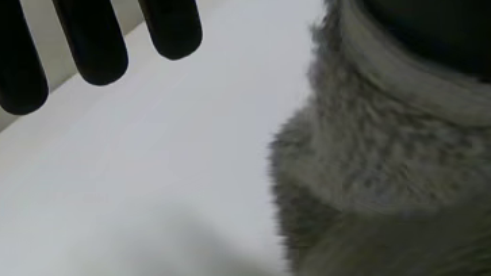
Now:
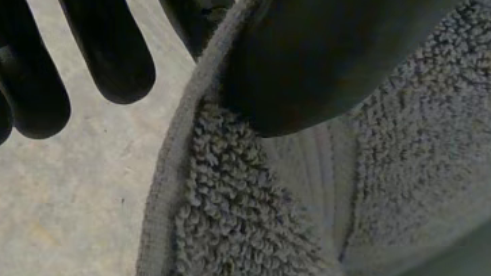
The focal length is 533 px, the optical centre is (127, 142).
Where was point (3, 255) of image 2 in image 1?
out of view
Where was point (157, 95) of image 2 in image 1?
out of view
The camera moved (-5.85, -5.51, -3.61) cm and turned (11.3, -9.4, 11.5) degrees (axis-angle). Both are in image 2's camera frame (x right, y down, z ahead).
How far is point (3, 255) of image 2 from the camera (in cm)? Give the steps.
Same point in image 1: out of view, so can't triangulate
Depth ≈ 67.7 cm
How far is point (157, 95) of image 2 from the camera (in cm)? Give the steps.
Same point in image 1: out of view, so can't triangulate
Depth ≈ 72.6 cm
